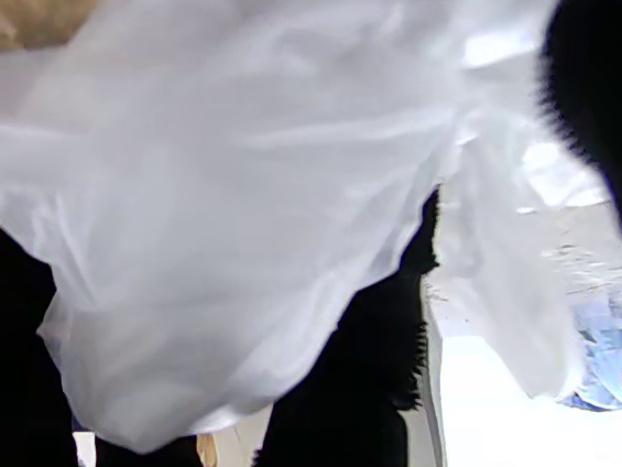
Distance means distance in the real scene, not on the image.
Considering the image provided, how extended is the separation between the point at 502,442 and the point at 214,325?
1.277m

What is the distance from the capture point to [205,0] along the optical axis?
0.215ft

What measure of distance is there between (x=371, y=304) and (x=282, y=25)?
0.050 m

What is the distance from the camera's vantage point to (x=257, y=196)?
0.258 ft

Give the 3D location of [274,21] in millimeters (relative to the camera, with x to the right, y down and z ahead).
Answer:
(-4, -24, 68)

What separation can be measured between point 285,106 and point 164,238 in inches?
0.90

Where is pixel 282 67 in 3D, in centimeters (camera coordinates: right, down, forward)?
(-0.4, -1.9, 7.1)

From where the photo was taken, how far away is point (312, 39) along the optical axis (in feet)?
0.230

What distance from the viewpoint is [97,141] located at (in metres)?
0.072

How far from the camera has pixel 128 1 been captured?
0.066 meters

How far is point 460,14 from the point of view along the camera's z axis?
7.3 centimetres

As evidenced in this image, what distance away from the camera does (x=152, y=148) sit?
7.3 cm

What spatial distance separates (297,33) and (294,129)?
12 millimetres

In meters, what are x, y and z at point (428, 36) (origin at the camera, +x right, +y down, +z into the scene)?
(0.013, -0.022, 0.074)

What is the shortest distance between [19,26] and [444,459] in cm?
122.1

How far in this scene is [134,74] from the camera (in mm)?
69

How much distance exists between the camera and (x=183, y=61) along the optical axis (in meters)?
0.069
